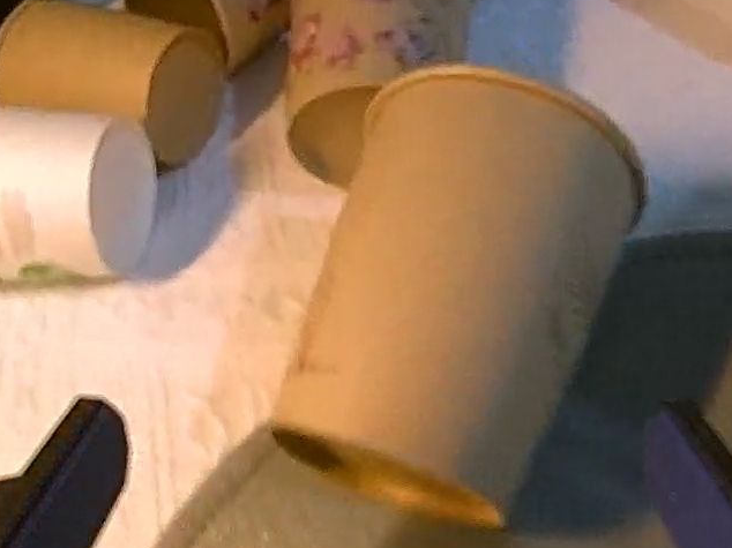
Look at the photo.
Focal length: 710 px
<question>Does the brown paper cup near <495, 201> stretch wider than 4.4 centimeters?</question>
<answer>yes</answer>
<question>Work out how far the brown paper cup near <495, 201> is from the camera's viewpoint. Round it.</question>
<answer>About 14 centimeters.</answer>
